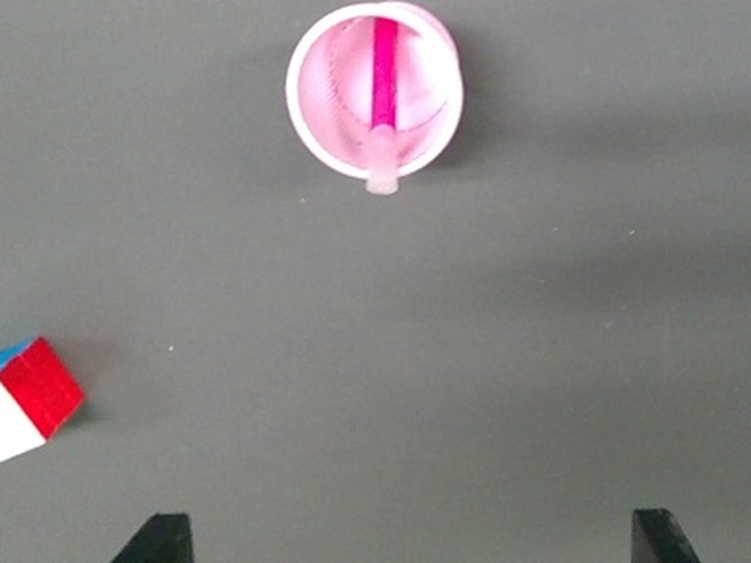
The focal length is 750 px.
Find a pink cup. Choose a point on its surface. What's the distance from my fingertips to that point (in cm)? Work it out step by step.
Where the fingertips would meet: pixel (415, 560), depth: about 16.4 cm
Pink cup: pixel (337, 66), depth: about 46.9 cm
Ahead = object depth - fingertip depth = 46.9 - 16.4 = 30.5 cm
Right of the fingertips: about -6.8 cm
Down from the fingertips: about -19.4 cm
Straight-line distance = sqrt(ahead^2 + right^2 + down^2) = sqrt(30.5^2 + (-6.8)^2 + (-19.4)^2) = 36.8 cm
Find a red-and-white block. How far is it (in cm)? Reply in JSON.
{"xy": [2, 409], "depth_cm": 50.9}
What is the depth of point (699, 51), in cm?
46.8
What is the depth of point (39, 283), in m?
0.538
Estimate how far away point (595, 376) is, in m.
0.560
